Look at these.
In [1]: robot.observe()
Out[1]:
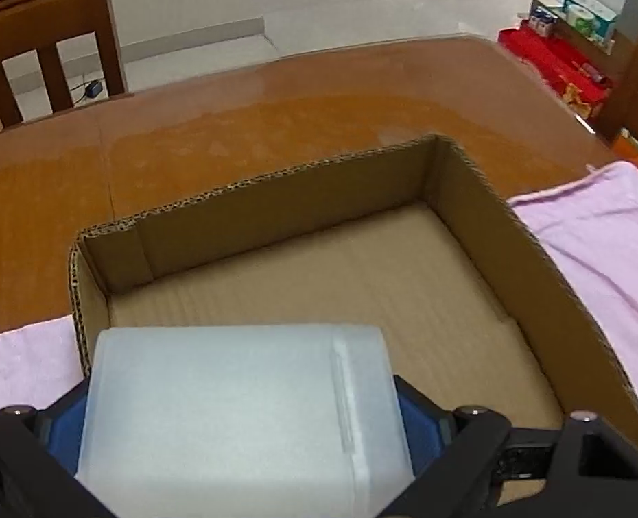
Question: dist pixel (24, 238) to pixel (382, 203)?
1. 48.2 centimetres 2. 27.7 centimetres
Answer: 2

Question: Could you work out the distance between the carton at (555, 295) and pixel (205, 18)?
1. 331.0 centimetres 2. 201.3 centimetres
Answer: 2

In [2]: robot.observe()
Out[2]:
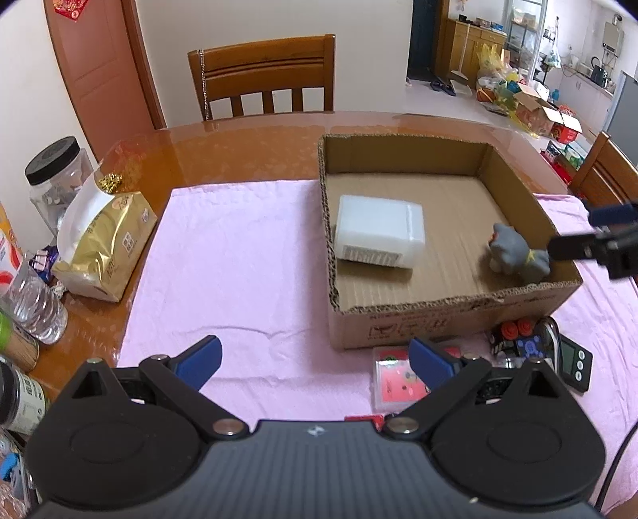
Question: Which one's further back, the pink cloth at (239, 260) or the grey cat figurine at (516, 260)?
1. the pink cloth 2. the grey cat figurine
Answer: 1

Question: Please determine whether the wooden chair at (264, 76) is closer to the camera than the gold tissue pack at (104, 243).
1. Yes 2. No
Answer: 2

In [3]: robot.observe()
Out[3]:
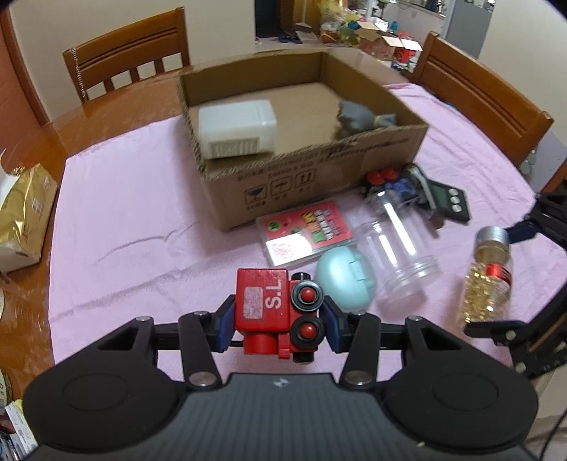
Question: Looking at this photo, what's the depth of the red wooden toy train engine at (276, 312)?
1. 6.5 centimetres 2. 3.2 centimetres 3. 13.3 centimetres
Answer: 3

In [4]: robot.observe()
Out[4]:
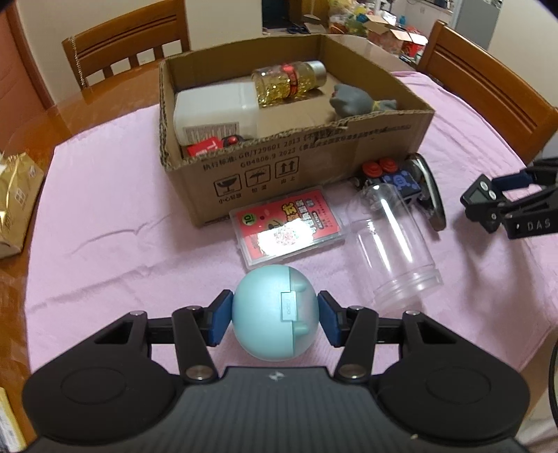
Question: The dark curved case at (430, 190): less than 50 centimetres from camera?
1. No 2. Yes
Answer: 2

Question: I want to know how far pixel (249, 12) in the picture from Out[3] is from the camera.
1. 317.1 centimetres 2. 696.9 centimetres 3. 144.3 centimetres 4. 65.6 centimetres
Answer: 3

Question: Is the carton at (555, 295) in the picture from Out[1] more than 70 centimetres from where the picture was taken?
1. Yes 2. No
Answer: 2

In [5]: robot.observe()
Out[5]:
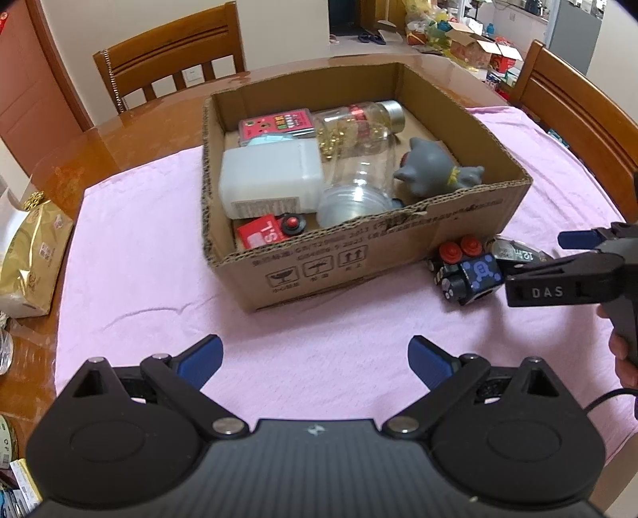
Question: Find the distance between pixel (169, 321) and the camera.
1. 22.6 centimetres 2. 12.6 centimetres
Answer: 1

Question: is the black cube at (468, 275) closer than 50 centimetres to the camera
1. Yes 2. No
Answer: 1

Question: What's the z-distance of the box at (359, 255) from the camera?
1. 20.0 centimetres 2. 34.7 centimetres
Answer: 1

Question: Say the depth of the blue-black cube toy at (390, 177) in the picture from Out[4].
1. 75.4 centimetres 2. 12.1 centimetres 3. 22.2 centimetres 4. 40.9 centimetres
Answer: 3

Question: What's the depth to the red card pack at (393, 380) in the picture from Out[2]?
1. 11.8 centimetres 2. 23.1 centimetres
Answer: 2

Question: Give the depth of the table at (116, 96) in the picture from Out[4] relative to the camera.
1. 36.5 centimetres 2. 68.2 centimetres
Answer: 1

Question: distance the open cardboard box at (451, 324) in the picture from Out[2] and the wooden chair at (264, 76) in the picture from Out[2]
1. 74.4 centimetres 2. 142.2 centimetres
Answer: 1

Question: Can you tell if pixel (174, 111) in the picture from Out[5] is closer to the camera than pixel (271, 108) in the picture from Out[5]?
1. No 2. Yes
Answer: 1

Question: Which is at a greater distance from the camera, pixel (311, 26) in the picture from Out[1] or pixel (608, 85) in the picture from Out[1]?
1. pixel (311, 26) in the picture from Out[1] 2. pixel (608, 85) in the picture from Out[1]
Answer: 1

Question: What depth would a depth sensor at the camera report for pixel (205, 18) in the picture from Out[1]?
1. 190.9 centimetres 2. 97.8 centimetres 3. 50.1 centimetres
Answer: 1

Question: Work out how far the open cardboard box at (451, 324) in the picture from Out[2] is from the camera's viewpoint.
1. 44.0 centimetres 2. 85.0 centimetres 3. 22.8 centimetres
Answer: 3

